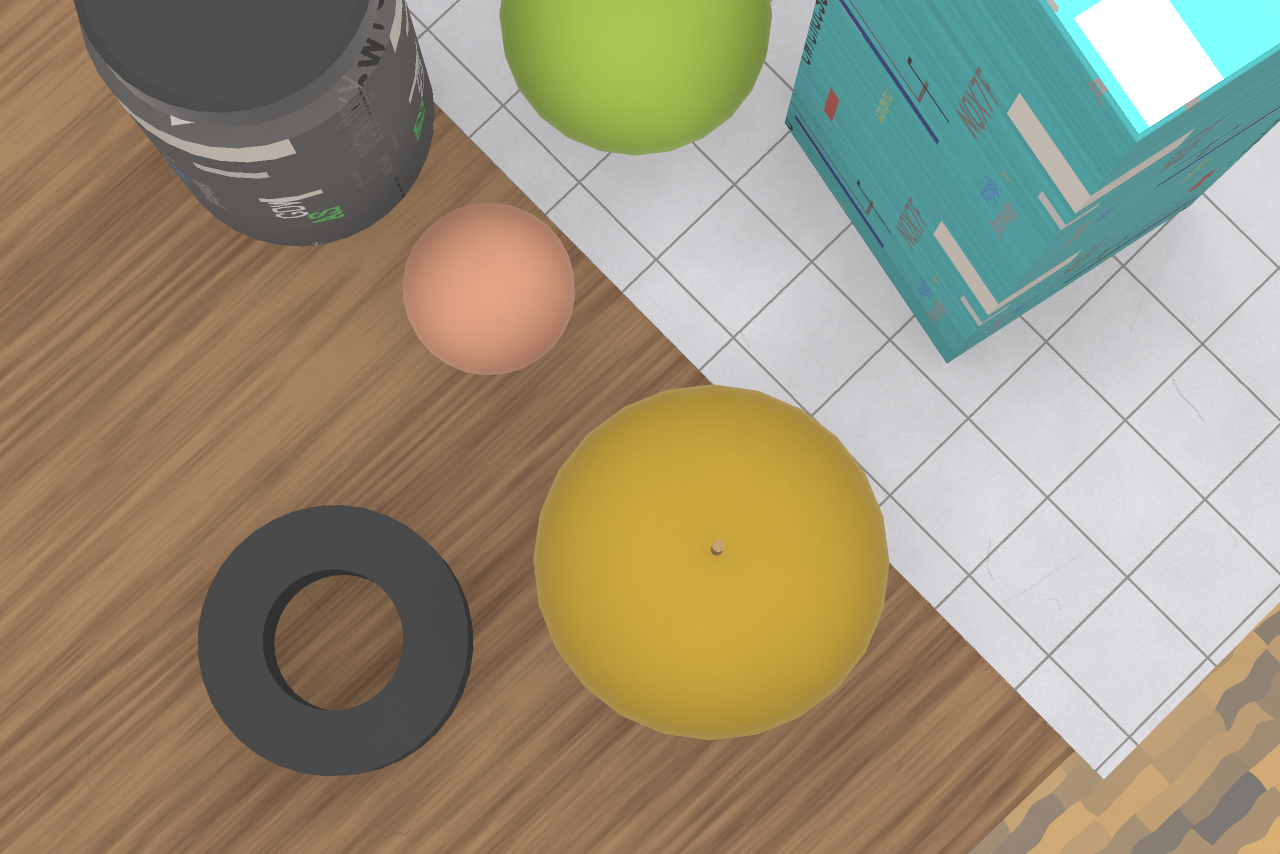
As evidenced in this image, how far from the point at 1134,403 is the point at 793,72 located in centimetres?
11.4

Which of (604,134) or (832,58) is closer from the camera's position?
(832,58)

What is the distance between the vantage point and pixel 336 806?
0.570 m

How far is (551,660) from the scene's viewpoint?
0.574m

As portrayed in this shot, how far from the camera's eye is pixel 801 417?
530 mm

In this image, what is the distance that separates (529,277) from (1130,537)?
0.511 ft

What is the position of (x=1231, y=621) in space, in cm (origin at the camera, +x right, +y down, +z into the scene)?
(13.9, 4.6, 57.6)

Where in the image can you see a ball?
[489, 288]

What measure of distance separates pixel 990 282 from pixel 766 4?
0.318 feet

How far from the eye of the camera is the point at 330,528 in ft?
1.834

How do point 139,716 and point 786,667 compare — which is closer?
point 786,667

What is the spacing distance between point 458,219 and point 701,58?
0.217 ft

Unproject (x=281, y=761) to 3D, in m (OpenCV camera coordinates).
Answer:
(-0.081, 0.076, 0.552)

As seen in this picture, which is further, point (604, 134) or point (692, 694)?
point (604, 134)

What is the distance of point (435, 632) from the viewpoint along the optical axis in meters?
0.556

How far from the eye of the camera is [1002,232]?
0.466 m

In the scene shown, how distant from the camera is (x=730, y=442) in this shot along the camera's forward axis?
20.25 inches

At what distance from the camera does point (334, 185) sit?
531mm
